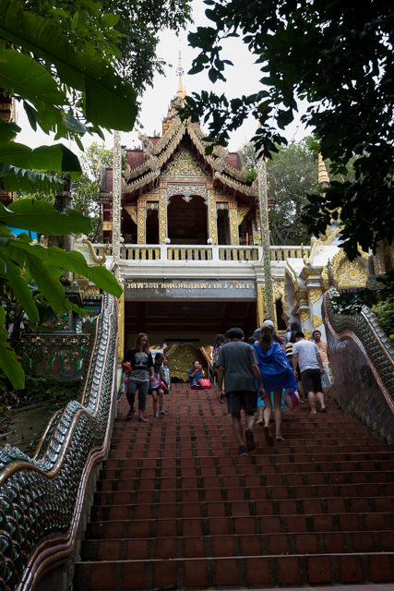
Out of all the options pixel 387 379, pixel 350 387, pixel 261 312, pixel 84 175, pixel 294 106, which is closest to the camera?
pixel 294 106

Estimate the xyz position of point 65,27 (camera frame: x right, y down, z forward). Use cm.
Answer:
(-93, -190, 373)

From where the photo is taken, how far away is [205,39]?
11.9ft

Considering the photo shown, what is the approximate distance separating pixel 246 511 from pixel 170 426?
2.66 m

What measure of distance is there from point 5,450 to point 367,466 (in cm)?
353

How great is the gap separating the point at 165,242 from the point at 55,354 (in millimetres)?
9225

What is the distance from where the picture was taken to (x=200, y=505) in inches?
156

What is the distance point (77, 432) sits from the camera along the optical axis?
151 inches

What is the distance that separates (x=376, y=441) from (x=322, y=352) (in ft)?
11.8

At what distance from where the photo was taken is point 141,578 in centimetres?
305

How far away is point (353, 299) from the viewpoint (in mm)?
4539

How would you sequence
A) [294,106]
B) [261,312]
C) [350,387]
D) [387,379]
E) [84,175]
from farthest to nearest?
[84,175], [261,312], [350,387], [387,379], [294,106]

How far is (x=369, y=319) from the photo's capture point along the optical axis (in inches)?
254

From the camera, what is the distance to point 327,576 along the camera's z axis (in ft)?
10.2

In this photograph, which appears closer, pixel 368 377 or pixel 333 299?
pixel 333 299

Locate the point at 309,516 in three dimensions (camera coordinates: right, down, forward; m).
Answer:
(0.80, 1.57, 3.73)

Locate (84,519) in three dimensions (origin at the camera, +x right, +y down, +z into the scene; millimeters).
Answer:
(-788, 1566, 3680)

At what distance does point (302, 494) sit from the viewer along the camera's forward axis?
4176 mm

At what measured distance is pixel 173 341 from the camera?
19.5 metres

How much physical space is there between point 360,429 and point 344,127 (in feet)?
12.4

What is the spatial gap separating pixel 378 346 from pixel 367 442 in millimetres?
1135

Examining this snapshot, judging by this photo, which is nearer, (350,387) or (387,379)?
(387,379)

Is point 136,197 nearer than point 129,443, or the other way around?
point 129,443
